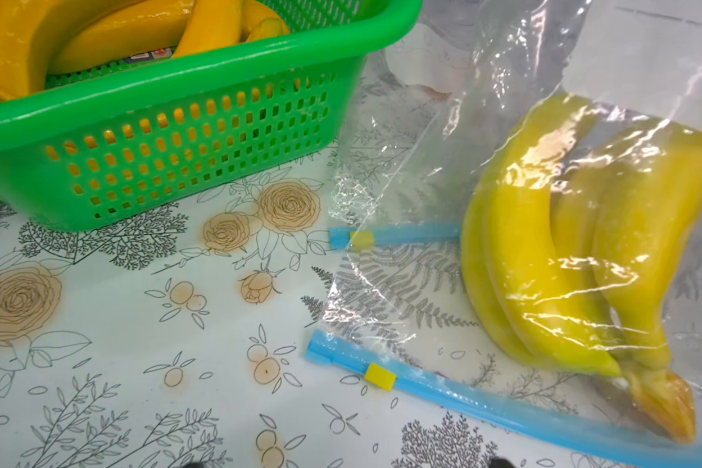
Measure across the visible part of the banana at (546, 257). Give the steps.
True size ≈ 11.2 cm
Edges: (533, 108), (556, 364)
Size in the image = √((556 - 533)² + (364 - 108)²) = 257 px
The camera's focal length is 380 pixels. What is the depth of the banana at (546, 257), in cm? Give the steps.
Distance from the camera = focal length × true size / size in the image = 380 × 11.2 / 257 = 16.6 cm
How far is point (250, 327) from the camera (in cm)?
19.6
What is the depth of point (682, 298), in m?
0.238
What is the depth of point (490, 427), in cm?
18.5
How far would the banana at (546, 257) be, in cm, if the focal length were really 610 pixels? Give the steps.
Distance from the camera = focal length × true size / size in the image = 610 × 11.2 / 257 = 26.6 cm
